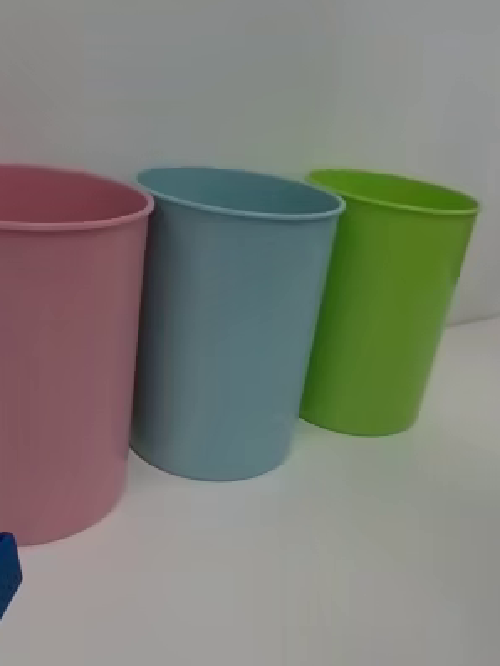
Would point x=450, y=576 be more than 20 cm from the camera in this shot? Yep
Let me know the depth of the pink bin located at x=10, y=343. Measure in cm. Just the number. 38
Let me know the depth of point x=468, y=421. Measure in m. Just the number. 0.68
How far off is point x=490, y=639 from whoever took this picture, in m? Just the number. 0.40
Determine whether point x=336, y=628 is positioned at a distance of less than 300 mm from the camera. Nope
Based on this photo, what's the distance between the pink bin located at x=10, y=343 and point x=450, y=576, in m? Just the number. 0.33
